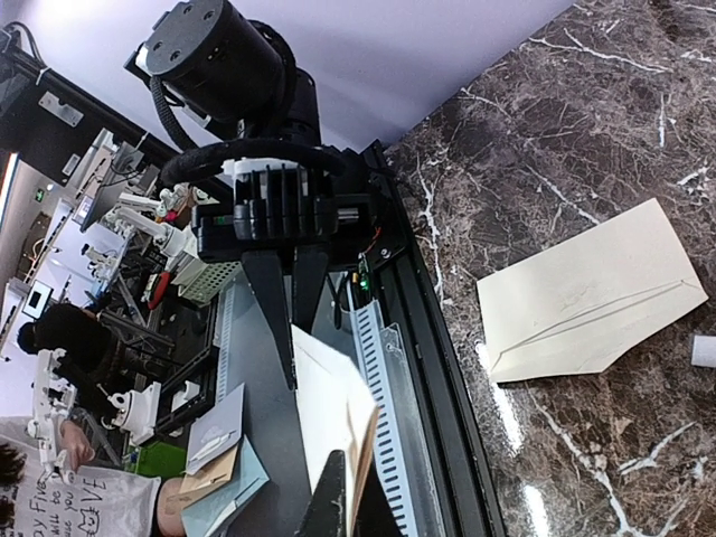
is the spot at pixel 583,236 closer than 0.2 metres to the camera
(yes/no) No.
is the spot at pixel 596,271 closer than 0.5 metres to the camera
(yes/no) Yes.
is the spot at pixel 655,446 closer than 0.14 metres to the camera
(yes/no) No.
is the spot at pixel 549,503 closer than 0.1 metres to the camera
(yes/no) No.
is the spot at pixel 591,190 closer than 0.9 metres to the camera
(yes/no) Yes.
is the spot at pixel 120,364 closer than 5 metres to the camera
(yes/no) Yes.
